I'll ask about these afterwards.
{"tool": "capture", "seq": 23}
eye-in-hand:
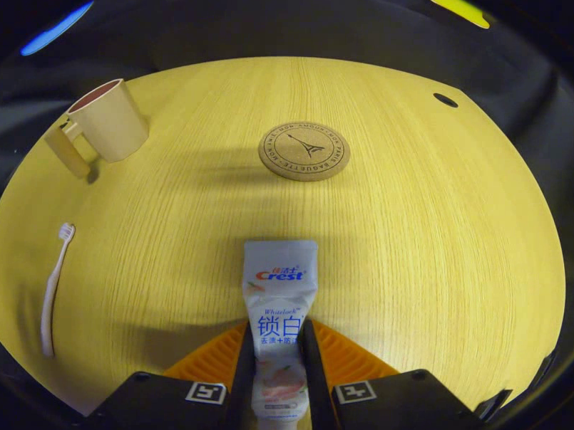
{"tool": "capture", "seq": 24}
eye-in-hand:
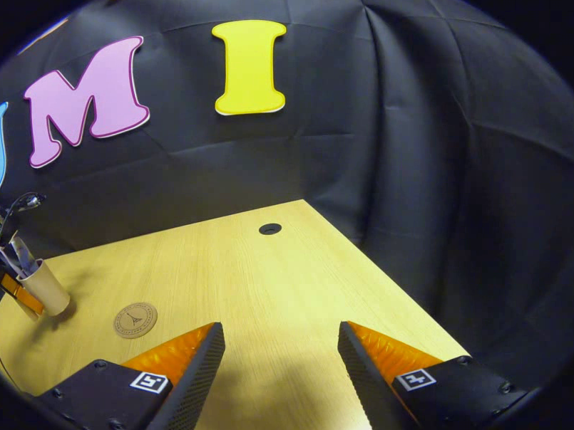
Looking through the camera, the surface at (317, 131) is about 57 cm away.
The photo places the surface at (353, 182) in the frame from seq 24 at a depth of 66 cm.
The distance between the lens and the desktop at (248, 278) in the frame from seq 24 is 38 cm.
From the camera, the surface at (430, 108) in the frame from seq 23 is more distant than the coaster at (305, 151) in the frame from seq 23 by 8 cm.
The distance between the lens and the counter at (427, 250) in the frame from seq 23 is 17 cm.
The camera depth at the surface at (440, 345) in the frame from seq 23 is 13 cm.
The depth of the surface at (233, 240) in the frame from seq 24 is 51 cm.
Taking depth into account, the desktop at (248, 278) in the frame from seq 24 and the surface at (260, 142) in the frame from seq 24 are 37 cm apart.
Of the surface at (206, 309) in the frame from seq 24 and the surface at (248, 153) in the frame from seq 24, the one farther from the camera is the surface at (248, 153) in the frame from seq 24.
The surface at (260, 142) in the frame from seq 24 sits 55 cm from the camera.
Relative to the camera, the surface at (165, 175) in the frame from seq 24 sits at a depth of 51 cm.
